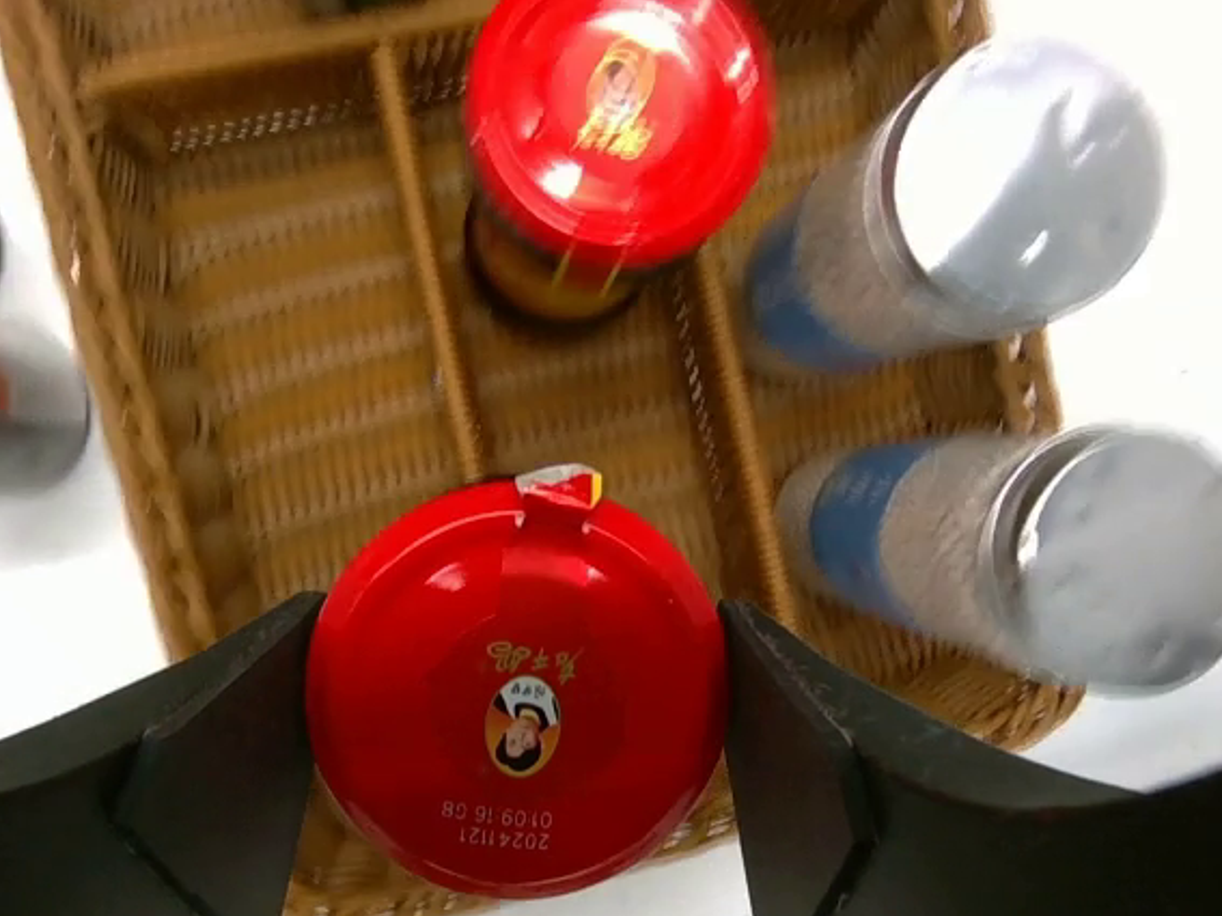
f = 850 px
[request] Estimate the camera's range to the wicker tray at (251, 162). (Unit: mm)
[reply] approximately 296 mm
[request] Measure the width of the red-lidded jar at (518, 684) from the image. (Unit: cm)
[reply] approximately 6.1 cm
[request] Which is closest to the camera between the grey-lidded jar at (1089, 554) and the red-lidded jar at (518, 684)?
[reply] the red-lidded jar
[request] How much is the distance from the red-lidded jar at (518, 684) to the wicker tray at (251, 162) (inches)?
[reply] approximately 10.0 in
